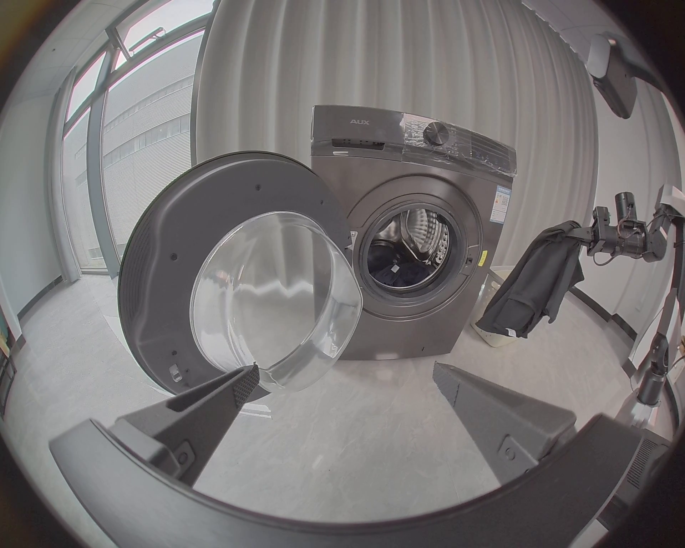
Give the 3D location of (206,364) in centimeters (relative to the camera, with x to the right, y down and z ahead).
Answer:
(-19.2, 12.9, 20.9)

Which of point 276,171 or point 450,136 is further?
point 450,136

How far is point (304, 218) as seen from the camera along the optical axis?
0.29 meters

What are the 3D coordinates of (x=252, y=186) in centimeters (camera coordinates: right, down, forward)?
(-11.1, -10.8, 20.3)

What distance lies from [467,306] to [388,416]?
479mm

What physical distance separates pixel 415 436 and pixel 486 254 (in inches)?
24.69

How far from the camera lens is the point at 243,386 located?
8.1 centimetres

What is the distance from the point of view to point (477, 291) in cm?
56.9

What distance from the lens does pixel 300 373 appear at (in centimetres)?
32.0

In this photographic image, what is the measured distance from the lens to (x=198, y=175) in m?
0.15

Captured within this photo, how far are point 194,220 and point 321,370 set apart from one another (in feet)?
1.03

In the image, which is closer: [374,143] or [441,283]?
[374,143]

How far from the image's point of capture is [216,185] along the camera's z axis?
16.7 cm

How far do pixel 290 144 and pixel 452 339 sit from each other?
3.795ft

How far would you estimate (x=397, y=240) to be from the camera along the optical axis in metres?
0.79

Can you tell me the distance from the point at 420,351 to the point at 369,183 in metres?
0.66

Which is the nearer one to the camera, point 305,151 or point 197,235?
point 197,235

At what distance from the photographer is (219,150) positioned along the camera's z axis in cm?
73.0

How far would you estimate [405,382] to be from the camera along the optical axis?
0.63 m

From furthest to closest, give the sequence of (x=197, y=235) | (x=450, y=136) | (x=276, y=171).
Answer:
(x=450, y=136) > (x=276, y=171) > (x=197, y=235)

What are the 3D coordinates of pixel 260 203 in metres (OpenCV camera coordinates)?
(-0.107, -0.091, 0.222)

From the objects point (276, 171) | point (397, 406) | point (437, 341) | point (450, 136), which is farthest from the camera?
point (437, 341)

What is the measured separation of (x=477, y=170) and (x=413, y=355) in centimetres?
70.3
